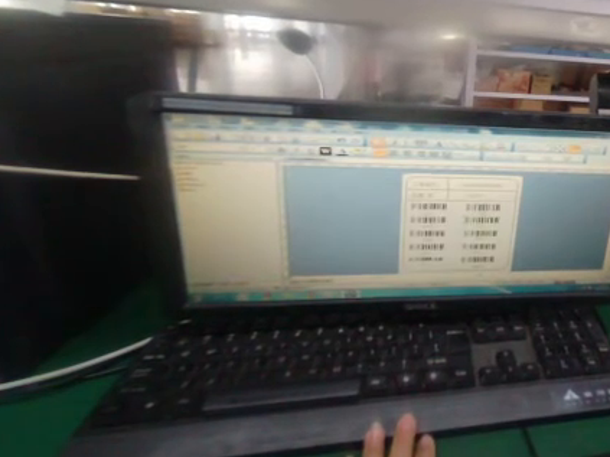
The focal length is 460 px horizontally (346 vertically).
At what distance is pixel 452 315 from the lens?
51.7 centimetres

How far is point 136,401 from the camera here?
0.507 metres

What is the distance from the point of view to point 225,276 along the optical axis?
1.678 ft

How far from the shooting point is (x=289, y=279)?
19.76 inches

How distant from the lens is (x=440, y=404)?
0.431 meters

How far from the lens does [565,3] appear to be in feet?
0.906

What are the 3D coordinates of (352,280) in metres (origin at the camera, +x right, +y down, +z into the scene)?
(0.043, 0.067, 0.489)

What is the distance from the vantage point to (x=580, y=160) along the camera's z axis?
0.364m

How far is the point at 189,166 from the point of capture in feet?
1.489

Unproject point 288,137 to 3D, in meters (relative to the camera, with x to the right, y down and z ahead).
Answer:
(-0.017, -0.099, 0.415)

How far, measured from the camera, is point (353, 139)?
40.4 cm

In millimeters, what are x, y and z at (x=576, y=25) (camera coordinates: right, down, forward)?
(195, -211, 293)
